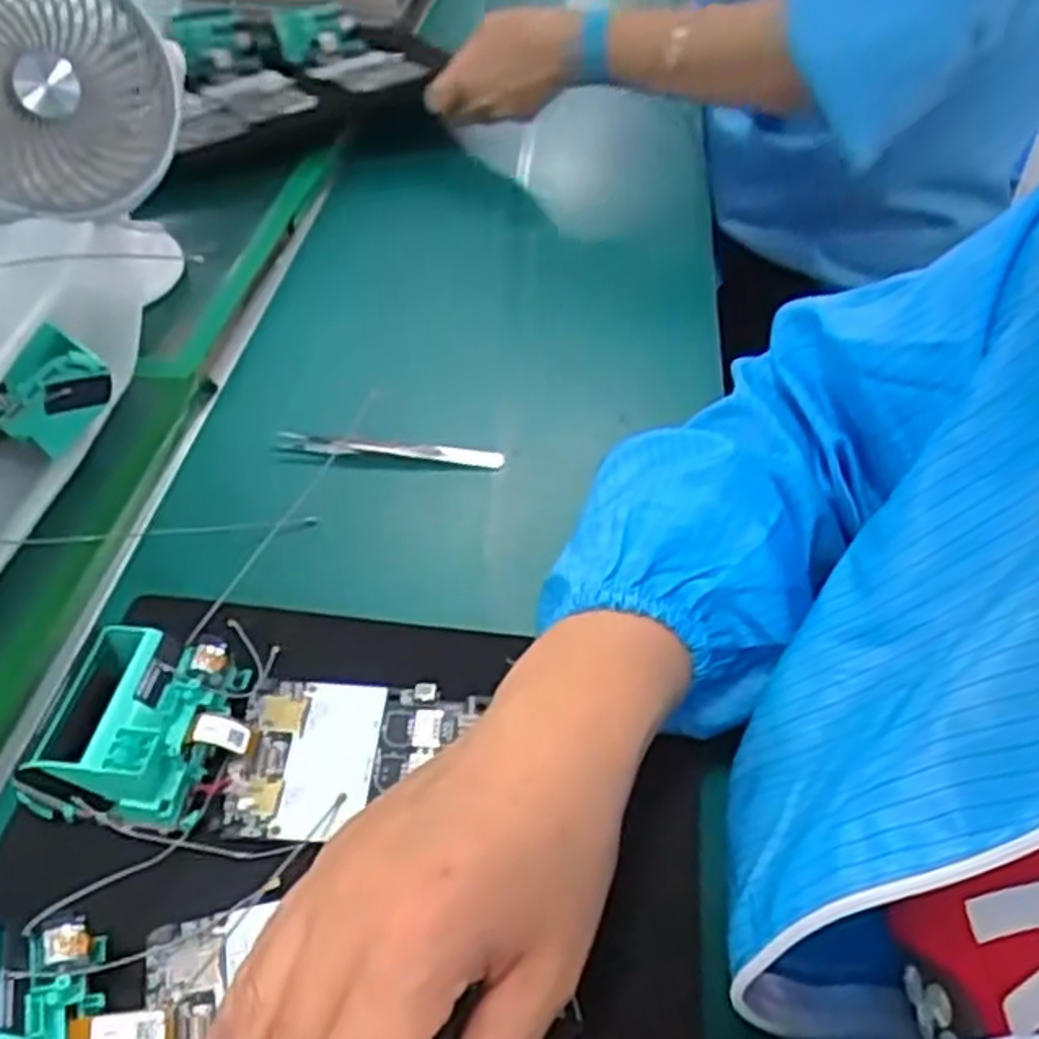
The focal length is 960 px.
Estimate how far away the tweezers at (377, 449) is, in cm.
52.7
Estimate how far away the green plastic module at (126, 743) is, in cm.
35.1
